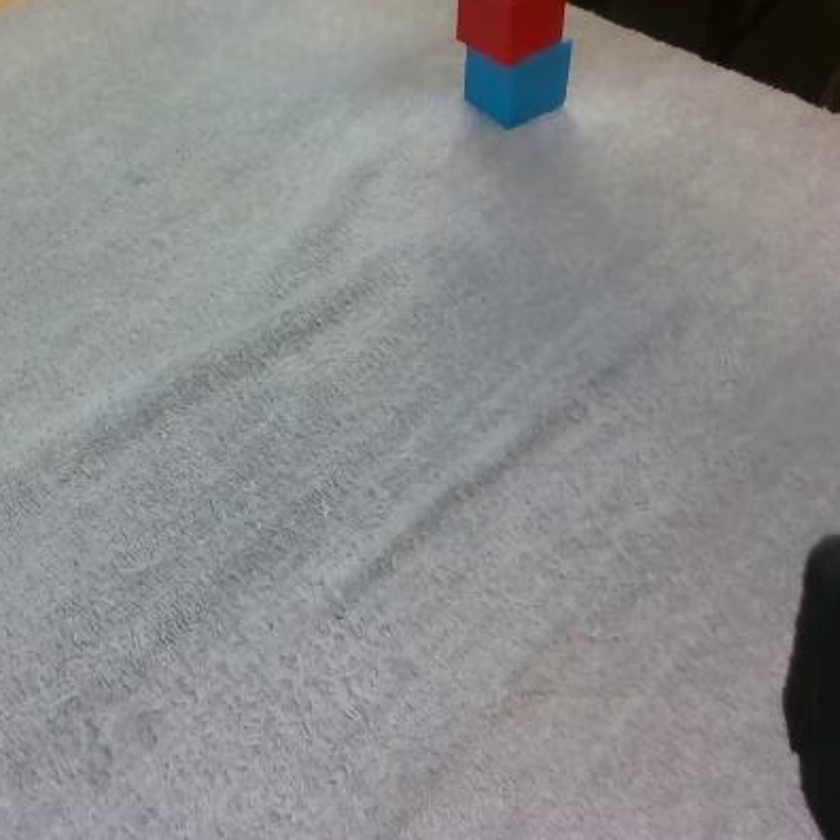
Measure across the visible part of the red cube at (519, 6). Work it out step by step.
Physical span ≈ 5.3 cm
Edges: (458, 4), (564, 9)
Apparent span = √((564 - 458)² + (9 - 4)²) = 106 px
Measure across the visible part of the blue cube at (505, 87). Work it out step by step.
Physical span ≈ 5.3 cm
Edges: (465, 91), (566, 82)
Apparent span = √((566 - 465)² + (91 - 82)²) = 101 px
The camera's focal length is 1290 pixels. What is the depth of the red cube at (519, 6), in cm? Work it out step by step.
Depth = focal length · physical span / apparent span = 1290 · 5.3 / 106 = 64.5 cm
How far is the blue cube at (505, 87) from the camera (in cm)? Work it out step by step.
Depth = focal length · physical span / apparent span = 1290 · 5.3 / 101 = 67.7 cm
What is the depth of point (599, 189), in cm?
65.5
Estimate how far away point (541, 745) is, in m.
0.44
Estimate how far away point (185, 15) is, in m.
0.80
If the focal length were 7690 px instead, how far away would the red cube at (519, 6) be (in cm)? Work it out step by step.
Depth = focal length · physical span / apparent span = 7690 · 5.3 / 106 = 384.5 cm
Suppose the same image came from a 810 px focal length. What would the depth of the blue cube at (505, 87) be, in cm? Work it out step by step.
Depth = focal length · physical span / apparent span = 810 · 5.3 / 101 = 42.5 cm
